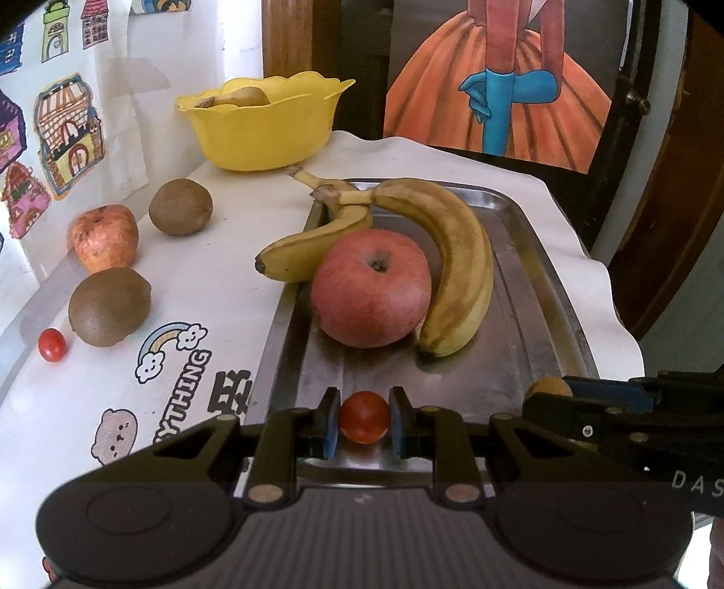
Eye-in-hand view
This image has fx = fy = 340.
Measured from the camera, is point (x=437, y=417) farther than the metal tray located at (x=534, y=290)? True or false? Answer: false
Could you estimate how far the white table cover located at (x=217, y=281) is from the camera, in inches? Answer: I'd say 9.5 in.
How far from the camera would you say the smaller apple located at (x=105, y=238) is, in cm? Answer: The depth is 20.7 cm.
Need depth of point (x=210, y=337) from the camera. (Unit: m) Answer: Approximately 0.204 m.
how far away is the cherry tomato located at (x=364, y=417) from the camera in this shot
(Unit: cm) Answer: That's 13.7 cm.
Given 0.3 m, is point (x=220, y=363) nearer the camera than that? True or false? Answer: true
